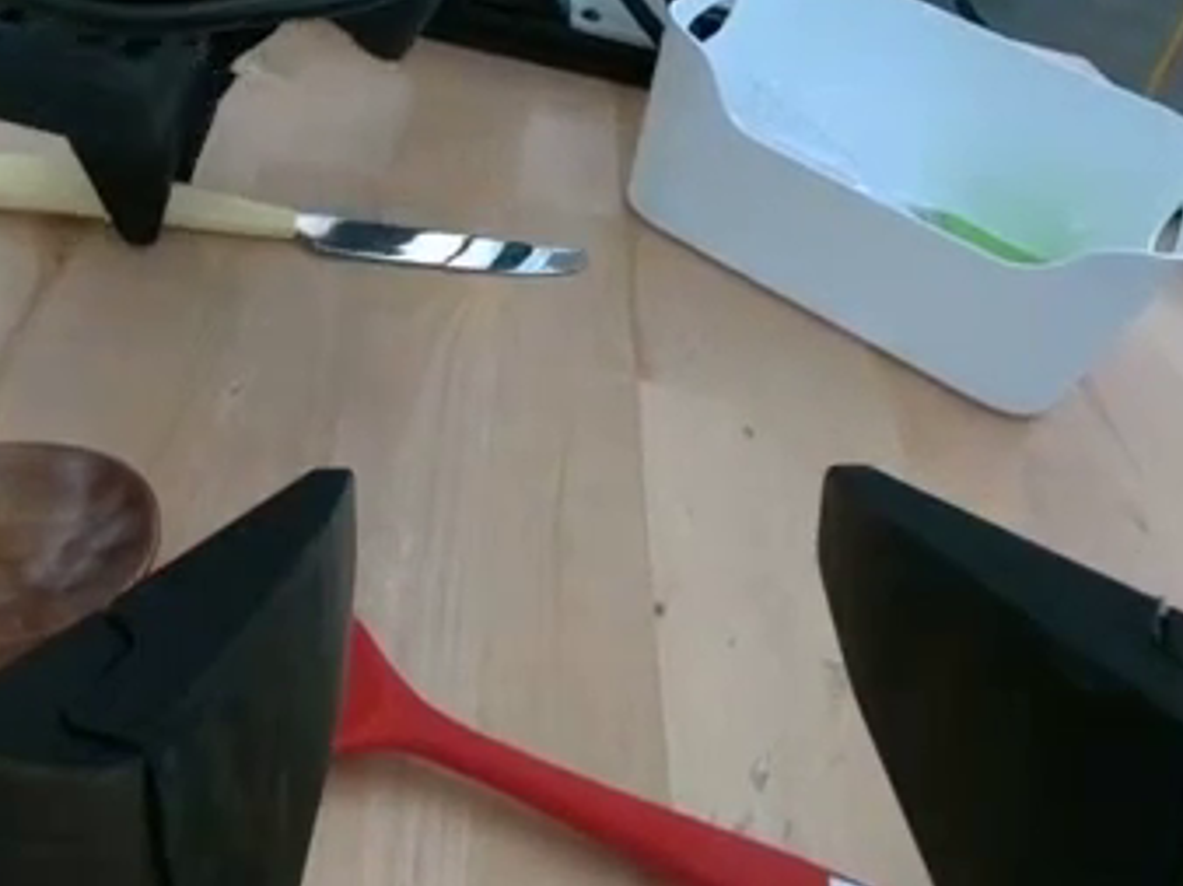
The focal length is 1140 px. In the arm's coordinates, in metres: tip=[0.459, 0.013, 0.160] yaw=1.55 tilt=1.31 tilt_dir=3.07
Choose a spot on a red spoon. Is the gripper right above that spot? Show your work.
Red spoon: at (729, 870)
Going straight down, the gripper lands: below the image
Gap right in the image ≈ 0.074 m
Gap up in the image ≈ 0.051 m
Image right, in the arm's axes = (cos(yaw), sin(yaw)) = (cos(1.55), sin(1.55)) = (0.021, 1.000)
Image up, in the arm's axes = (-sin(yaw), cos(yaw)) = (-1.000, 0.021)
Move = gap right × image right + gap up × image up = 0.074 × (0.021, 1.000) + 0.051 × (-1.000, 0.021) = (-0.049, 0.075) m
New position = tip + move = (0.459, 0.013) + (-0.049, 0.075) = (0.410, 0.088) m
Length of the move = √((-0.049)² + 0.075²) = 0.090 m
Lined up (within 0.02 m)? 0.090 ≥ 0.02, so no
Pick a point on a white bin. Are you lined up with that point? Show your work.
White bin: at (855, 113)
Going straight down, the gripper lands: below the image
Gap right in the image ≈ 0.182 m
Gap up in the image ≈ 0.389 m
Image right, in the arm's axes = (cos(yaw), sin(yaw)) = (cos(1.55), sin(1.55)) = (0.021, 1.000)
Image up, in the arm's axes = (-sin(yaw), cos(yaw)) = (-1.000, 0.021)
Move = gap right × image right + gap up × image up = 0.182 × (0.021, 1.000) + 0.389 × (-1.000, 0.021) = (-0.385, 0.190) m
New position = tip + move = (0.459, 0.013) + (-0.385, 0.190) = (0.074, 0.203) m
Length of the move = √((-0.385)² + 0.190²) = 0.429 m
Lined up (within 0.02 m)? 0.429 ≥ 0.02, so no
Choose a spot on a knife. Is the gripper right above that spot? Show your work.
Knife: at (5, 183)
Going straight down, the gripper lands: below the image
Gap right in the image ≈ -0.146 m
Gap up in the image ≈ 0.255 m
Image right, in the arm's axes = (cos(yaw), sin(yaw)) = (cos(1.55), sin(1.55)) = (0.021, 1.000)
Image up, in the arm's axes = (-sin(yaw), cos(yaw)) = (-1.000, 0.021)
Move = gap right × image right + gap up × image up = -0.146 × (0.021, 1.000) + 0.255 × (-1.000, 0.021) = (-0.258, -0.141) m
New position = tip + move = (0.459, 0.013) + (-0.258, -0.141) = (0.201, -0.128) m
Length of the move = √((-0.258)² + (-0.141)²) = 0.294 m
Lined up (within 0.02 m)? 0.294 ≥ 0.02, so no
